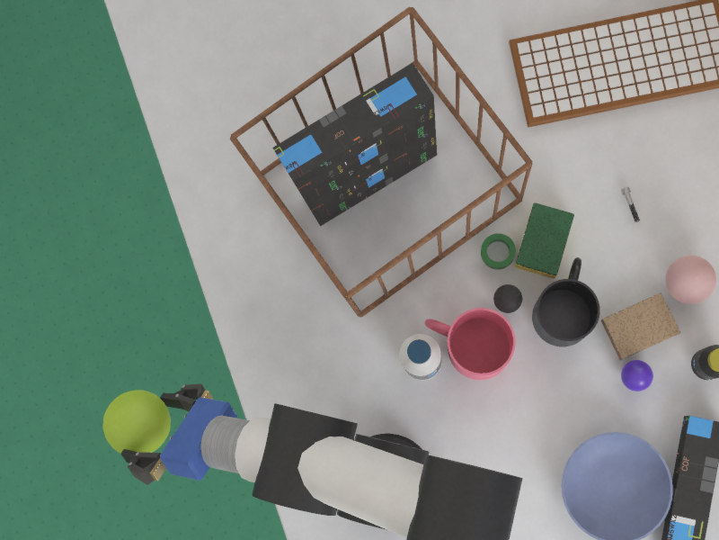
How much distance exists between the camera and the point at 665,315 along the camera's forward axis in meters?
1.577

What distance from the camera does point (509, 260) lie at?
160.8 cm

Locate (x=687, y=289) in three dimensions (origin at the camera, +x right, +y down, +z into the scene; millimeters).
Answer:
(439, 26, 1542)

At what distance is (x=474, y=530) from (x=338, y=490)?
17.8 centimetres

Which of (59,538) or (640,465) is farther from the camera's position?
(59,538)

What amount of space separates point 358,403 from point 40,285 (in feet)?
3.704

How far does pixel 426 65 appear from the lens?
1680 mm

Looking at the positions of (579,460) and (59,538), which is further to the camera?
(59,538)

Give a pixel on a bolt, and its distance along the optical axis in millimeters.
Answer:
[630,203], 1616 millimeters

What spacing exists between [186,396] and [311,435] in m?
0.247

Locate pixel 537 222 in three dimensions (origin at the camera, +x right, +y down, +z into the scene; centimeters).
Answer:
(24.6, -6.5, 159.5)

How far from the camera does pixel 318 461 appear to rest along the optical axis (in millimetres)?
1227

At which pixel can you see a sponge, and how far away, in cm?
[545,240], 159.1 cm

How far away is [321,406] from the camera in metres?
1.618

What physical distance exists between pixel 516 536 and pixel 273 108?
66.1 centimetres

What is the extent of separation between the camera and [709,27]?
1637 millimetres

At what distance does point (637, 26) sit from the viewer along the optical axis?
1645mm

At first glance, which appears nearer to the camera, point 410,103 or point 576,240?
point 410,103

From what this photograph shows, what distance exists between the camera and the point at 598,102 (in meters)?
1.637
